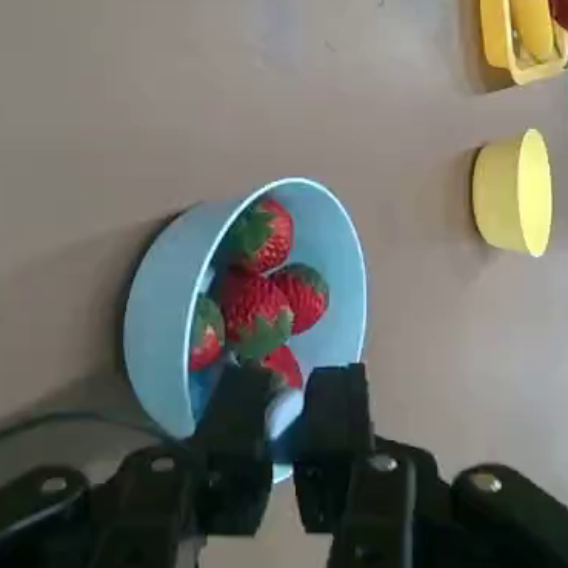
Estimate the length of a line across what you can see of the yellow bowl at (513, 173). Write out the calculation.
Real size ≈ 9.7 cm
Opposite edges: (511, 140), (511, 250)
Apparent size = 250 − 140 = 110 px
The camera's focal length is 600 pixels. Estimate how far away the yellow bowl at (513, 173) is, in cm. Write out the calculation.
Depth = focal length × real size / apparent size = 600 × 9.7 / 110 = 52.9 cm
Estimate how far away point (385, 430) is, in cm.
40.1
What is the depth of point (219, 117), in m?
0.27
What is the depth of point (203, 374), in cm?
23.2
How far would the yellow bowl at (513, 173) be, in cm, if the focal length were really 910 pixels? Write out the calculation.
Depth = focal length × real size / apparent size = 910 × 9.7 / 110 = 80.2 cm
